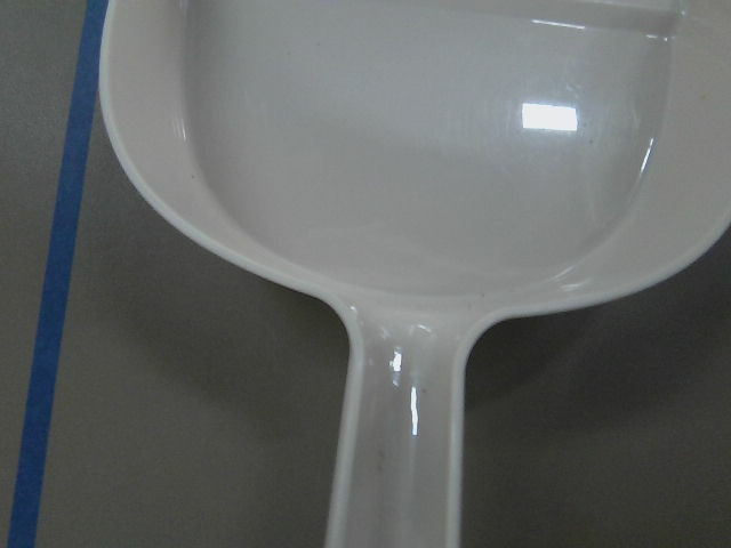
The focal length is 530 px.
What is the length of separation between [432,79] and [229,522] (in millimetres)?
191

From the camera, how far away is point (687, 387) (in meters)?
0.204

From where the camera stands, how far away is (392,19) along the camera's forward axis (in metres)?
0.226

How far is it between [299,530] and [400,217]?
124 mm

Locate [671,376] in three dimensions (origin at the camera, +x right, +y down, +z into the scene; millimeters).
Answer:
(118, 38, 205)

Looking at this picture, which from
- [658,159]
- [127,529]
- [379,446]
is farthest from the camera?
[658,159]

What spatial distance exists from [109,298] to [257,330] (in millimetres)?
59

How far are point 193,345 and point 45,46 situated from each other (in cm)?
14.4

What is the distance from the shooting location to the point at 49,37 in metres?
0.224

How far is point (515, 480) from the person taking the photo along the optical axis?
19.8cm

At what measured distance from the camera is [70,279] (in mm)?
208

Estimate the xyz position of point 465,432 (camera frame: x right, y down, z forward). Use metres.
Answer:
(0.037, 0.058, 0.200)

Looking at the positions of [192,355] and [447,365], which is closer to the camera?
[447,365]

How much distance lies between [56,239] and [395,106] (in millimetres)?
146

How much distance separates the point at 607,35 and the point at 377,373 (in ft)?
0.597

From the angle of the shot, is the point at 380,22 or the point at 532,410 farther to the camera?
the point at 380,22

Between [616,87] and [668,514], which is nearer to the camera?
[668,514]

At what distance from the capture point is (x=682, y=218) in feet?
0.631

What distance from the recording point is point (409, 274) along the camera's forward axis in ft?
0.681

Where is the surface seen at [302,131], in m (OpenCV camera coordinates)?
(-0.026, -0.059, 0.218)

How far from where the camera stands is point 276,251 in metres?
0.208

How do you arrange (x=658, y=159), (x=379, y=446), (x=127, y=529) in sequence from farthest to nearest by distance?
(x=658, y=159) > (x=127, y=529) > (x=379, y=446)

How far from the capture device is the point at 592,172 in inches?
8.52
